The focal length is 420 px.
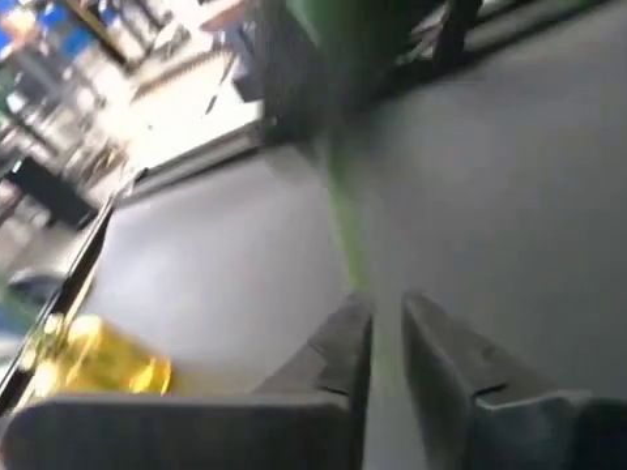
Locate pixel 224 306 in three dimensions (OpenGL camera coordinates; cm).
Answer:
(-8.0, -6.5, -39.1)

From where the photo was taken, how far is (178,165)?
0.624 metres

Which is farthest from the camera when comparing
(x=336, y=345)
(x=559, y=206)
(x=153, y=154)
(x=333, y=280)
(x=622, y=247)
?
(x=153, y=154)

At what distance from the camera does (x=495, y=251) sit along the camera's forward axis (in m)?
0.279

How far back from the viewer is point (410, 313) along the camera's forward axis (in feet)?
0.294

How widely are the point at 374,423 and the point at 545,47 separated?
377mm

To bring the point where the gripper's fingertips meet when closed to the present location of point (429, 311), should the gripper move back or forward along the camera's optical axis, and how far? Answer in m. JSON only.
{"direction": "back", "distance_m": 0.021}

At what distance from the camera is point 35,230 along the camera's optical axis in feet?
12.078

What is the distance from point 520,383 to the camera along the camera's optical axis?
0.059m

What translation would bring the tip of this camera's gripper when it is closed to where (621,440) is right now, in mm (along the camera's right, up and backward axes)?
(6, 3, 75)

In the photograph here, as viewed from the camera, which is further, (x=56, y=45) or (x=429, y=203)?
(x=56, y=45)

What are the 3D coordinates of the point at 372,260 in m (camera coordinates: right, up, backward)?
(0.047, -0.020, -0.332)

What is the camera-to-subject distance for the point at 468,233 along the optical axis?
301 millimetres

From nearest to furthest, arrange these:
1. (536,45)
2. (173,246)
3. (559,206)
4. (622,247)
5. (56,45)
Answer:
(622,247)
(559,206)
(536,45)
(173,246)
(56,45)

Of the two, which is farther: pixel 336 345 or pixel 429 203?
pixel 429 203

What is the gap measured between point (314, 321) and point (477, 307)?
0.123 meters

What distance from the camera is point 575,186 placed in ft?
0.911

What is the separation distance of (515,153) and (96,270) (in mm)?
511

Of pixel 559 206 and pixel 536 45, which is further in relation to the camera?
pixel 536 45

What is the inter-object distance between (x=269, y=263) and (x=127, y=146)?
3807mm

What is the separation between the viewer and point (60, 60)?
160.72 inches

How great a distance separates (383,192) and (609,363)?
0.222 m

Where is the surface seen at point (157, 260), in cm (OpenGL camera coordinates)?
(-17.8, -2.9, -50.2)

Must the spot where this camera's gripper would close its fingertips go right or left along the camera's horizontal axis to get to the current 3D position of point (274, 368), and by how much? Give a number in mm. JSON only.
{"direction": "left", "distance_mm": 48}

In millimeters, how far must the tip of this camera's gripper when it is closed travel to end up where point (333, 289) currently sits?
227

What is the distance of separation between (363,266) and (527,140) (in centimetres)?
16.8

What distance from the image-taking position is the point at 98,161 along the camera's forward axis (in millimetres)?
3886
